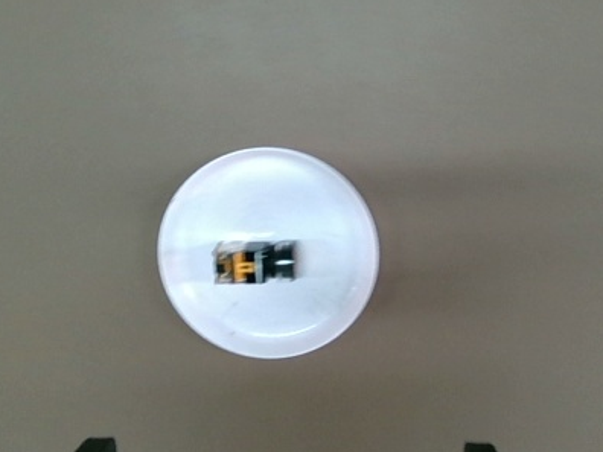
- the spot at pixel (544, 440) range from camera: 53.6 centimeters
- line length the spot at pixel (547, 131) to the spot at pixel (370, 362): 25.3 centimeters
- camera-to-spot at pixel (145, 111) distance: 49.8 centimeters
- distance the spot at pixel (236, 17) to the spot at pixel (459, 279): 28.8 centimeters
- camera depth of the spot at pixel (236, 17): 47.8 centimeters
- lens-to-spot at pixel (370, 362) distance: 53.3 centimeters
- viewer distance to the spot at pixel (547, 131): 48.0 centimeters
